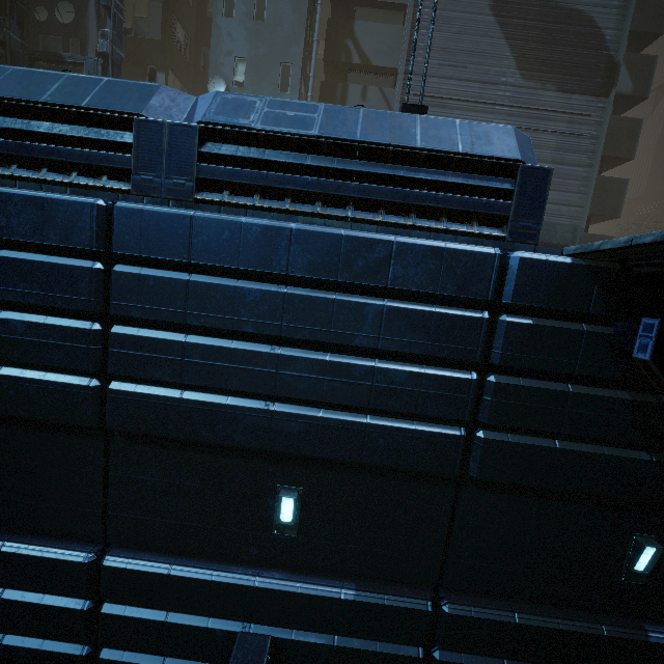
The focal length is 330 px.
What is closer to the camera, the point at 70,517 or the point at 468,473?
the point at 468,473

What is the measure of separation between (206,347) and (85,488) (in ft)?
11.4

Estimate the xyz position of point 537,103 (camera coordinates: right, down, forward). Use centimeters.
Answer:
(909, -1009, 1465)

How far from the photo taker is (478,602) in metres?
5.85

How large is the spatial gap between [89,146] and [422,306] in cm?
602

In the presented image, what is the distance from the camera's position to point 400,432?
5.26 metres

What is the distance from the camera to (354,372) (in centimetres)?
515

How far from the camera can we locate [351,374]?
5.15m

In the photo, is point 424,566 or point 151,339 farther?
point 424,566

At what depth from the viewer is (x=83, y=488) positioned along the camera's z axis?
228 inches

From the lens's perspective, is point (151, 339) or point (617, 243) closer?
point (617, 243)

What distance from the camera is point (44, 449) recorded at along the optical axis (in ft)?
18.8

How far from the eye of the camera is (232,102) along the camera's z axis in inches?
217

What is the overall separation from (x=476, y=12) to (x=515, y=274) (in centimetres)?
1628

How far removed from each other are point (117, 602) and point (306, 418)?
498 centimetres

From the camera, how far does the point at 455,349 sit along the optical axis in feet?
16.6

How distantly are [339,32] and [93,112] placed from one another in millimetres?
17561

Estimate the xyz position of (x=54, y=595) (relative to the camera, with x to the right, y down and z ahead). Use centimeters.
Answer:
(-500, 474, 598)

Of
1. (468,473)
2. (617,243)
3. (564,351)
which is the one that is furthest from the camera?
(468,473)

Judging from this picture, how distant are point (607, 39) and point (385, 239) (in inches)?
719

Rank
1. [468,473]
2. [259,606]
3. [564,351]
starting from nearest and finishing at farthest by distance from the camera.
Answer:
[564,351] < [468,473] < [259,606]

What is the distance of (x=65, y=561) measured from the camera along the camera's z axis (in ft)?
18.9

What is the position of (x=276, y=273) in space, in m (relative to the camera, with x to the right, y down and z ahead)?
(-0.83, -0.88, 4.99)
